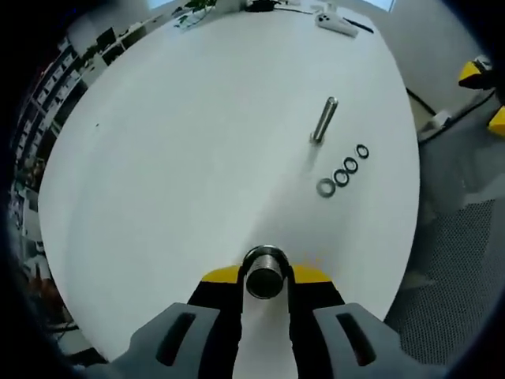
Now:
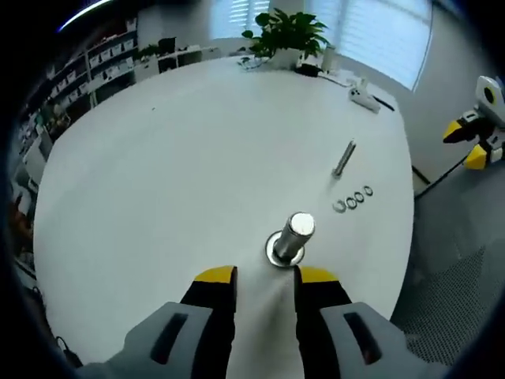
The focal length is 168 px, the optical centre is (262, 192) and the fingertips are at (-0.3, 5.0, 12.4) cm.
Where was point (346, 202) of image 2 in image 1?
[334, 179]
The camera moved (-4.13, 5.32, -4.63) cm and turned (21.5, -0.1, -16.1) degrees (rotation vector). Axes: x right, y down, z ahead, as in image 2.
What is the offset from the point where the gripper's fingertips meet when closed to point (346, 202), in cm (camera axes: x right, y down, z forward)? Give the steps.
Match in image 1: (334, 179)
Lens distortion: small
Corrected for the turn = (334, 179) rotated by (-21.5, 0.1, 16.1) degrees = (331, 265)
Disparity in y = 265 - 202 = 63 px
Pixels from centre = 265 - 192 = 73 px
Depth = (focal length * move down - pixels from centre * move ahead) / disparity = (168 * 5.32 - 73 * (-4.63)) / 63 = (893.76 - (-337.99)) / 63 = 1231.75 / 63 = 19.6 cm
Right of the camera ~ 10.8 cm
Down from the camera ~ 1.3 cm
Offset = (right, down, depth) - fingertips = (10.8, 1.3, 19.6) - (-0.3, 5.0, 12.4) = (11.1, -3.7, 7.2) cm
Would closing now pinch that exact spot? no
